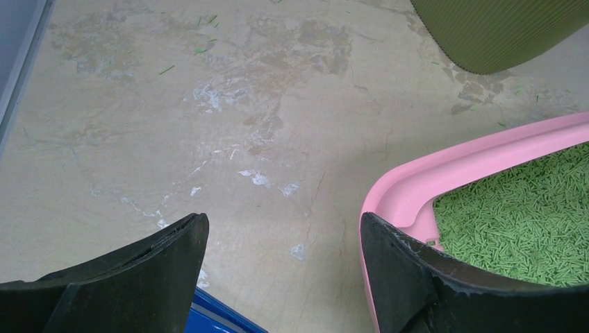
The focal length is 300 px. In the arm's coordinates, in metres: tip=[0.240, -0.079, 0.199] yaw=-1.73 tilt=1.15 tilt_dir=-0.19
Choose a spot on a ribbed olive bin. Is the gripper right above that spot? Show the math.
Ribbed olive bin: pixel (492, 34)
Spot straight below the gripper: (278, 244)
Offset right in the image ≈ 0.240 m
Offset up in the image ≈ 0.232 m
Image right, in the arm's axes = (cos(yaw), sin(yaw)) = (cos(-1.73), sin(-1.73)) = (-0.159, -0.987)
Image up, in the arm's axes = (-sin(yaw), cos(yaw)) = (0.987, -0.159)
Move = offset right × image right + offset up × image up = 0.240 × (-0.159, -0.987) + 0.232 × (0.987, -0.159) = (0.191, -0.274) m
New position = tip + move = (0.240, -0.079) + (0.191, -0.274) = (0.431, -0.353) m
Distance to move = √(0.191² + (-0.274)²) = 0.334 m
Lined up (within 0.02 m)? 0.334 ≥ 0.02, so no
